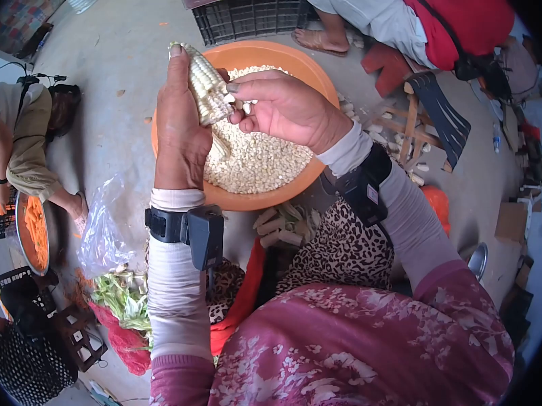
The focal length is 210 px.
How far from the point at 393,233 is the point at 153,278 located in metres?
0.312

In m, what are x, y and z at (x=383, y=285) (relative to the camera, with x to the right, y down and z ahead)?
(0.224, 0.164, 0.346)

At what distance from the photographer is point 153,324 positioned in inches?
7.79

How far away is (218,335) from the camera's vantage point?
0.305m

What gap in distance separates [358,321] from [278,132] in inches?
9.51

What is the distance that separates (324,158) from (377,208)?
80 mm

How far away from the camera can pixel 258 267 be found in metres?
0.446

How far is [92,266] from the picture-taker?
565 mm

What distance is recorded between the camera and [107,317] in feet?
2.171

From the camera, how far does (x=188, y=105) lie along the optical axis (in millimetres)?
171

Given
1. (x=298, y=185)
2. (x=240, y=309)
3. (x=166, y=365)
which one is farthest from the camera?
(x=298, y=185)

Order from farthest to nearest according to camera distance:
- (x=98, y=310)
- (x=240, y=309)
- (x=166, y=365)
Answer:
(x=98, y=310) > (x=240, y=309) > (x=166, y=365)

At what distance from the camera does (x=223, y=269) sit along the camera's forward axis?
366mm

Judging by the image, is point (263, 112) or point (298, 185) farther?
point (298, 185)

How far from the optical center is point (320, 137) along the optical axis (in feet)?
0.682

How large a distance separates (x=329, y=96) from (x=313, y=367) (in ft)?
1.896

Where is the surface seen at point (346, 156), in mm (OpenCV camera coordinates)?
(82, -50, 210)

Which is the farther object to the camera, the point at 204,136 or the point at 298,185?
the point at 298,185

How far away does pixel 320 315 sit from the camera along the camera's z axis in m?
0.233

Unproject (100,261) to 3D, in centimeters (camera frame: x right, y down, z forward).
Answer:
(-64.0, 23.1, 57.0)

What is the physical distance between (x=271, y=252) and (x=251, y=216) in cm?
14.1

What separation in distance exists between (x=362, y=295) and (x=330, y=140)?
209 mm

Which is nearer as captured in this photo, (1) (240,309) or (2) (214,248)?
(2) (214,248)
